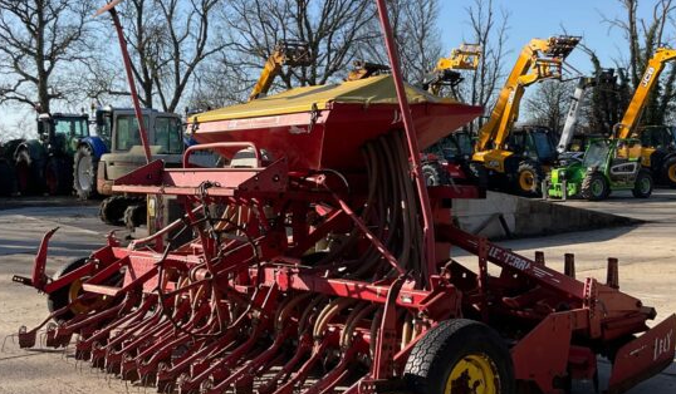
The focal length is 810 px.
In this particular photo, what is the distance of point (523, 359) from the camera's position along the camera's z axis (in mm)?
3978

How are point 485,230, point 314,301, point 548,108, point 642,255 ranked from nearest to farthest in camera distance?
point 314,301, point 642,255, point 485,230, point 548,108

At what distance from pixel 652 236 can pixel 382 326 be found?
452 inches

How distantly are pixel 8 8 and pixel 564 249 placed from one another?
27578 mm

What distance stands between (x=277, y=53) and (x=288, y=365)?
55.0 ft

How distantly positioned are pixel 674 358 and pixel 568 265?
2.88ft

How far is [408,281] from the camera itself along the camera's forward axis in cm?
398

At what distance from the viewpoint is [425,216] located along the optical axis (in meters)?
4.06

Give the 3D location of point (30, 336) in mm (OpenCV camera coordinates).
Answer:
(-2083, 949, 5480)

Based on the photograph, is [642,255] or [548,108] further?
[548,108]

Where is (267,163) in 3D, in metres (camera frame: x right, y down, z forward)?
(-0.45, -0.21, 5.12)

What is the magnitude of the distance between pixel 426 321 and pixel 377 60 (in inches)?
1297

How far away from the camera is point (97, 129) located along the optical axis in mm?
22605

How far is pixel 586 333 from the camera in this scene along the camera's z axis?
15.1 ft

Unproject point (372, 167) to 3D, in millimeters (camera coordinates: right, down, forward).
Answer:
(205, -176, 4793)

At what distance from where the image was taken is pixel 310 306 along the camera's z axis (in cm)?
466

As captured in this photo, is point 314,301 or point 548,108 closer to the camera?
point 314,301

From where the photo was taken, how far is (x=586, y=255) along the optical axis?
11.7 meters

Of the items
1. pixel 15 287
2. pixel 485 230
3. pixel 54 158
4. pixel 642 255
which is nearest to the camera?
pixel 15 287

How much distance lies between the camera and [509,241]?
1409cm

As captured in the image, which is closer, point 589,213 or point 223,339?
point 223,339

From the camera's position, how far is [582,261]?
435 inches

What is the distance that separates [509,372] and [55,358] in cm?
340
